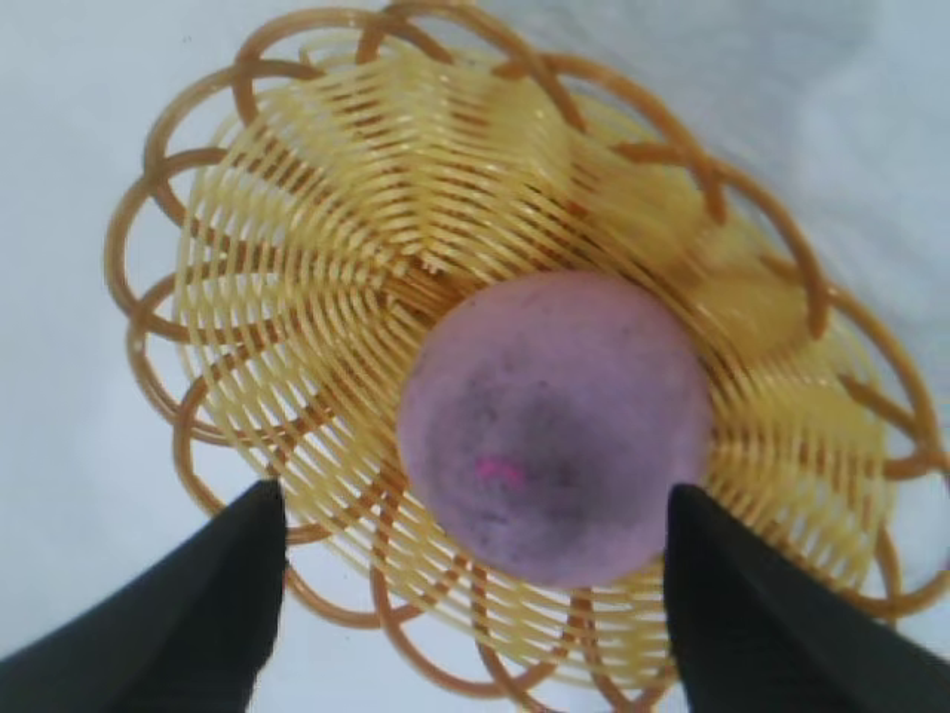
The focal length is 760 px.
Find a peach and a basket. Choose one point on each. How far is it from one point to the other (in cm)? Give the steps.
Peach: at (557, 422), depth: about 12.6 cm
Basket: at (299, 266), depth: about 17.2 cm
Difference in the image plane: about 6.2 cm
Depth difference = 17.2 - 12.6 = 4.6 cm
Total distance = sqrt(difference in the image plane^2 + depth difference^2) = sqrt(6.2^2 + 4.6^2) = 7.7 cm
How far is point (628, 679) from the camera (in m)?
0.17
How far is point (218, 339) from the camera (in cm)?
16.7
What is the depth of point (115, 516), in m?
0.23
